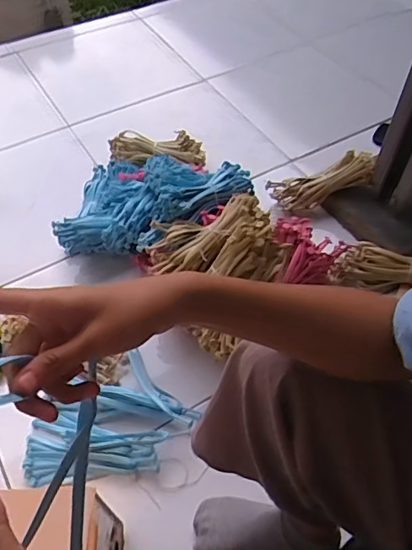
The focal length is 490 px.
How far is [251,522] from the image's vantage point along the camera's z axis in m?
0.65

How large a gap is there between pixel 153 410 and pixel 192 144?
1.906ft

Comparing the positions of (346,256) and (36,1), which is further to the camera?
(36,1)

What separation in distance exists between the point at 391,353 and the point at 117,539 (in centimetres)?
46.7

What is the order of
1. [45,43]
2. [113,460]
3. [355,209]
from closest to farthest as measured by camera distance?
[113,460], [355,209], [45,43]

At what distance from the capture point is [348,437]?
42.2 centimetres

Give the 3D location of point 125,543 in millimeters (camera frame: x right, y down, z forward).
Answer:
(-111, 369, 673)

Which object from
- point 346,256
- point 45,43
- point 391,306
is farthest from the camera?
point 45,43

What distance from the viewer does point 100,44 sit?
1.45 meters

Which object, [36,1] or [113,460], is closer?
[113,460]

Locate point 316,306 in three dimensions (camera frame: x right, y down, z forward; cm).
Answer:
(8.3, 2.4, 36.7)

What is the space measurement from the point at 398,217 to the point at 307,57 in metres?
0.71

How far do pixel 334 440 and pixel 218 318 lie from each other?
17.6cm

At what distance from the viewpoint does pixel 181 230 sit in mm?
782

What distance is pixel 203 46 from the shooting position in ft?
5.52

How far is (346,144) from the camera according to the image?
1.14m

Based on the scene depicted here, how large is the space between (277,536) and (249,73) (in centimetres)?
122.4

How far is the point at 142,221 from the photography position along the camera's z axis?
854 millimetres

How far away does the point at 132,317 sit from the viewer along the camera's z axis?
0.30m

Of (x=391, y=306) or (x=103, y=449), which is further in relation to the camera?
(x=103, y=449)

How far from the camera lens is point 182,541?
2.225 feet

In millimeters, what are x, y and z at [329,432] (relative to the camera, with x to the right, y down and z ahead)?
(108, 138, 421)

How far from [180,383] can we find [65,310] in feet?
1.66
